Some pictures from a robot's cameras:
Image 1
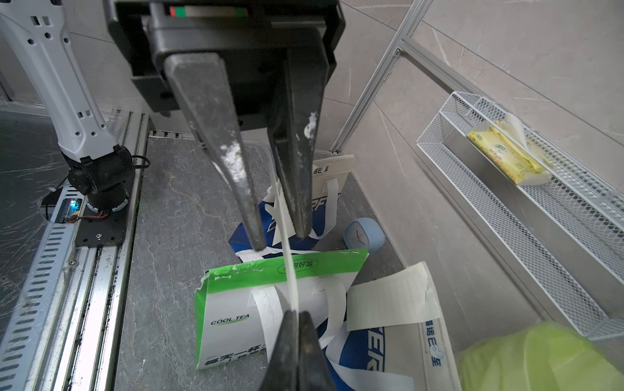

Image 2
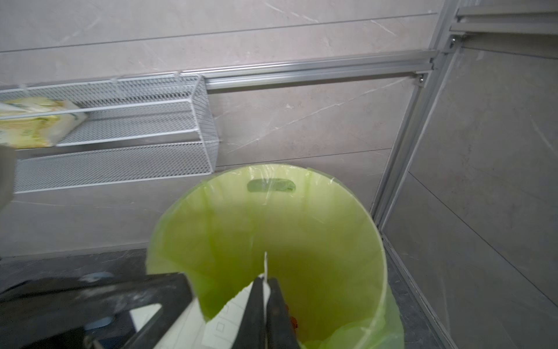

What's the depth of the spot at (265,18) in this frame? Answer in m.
About 0.324 meters
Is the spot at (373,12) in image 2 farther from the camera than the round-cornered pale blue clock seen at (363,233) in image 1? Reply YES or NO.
NO
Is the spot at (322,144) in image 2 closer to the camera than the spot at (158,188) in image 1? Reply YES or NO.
YES
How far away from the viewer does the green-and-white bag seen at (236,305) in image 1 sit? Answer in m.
About 0.237 meters
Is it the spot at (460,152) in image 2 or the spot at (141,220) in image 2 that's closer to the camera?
The spot at (460,152) in image 2
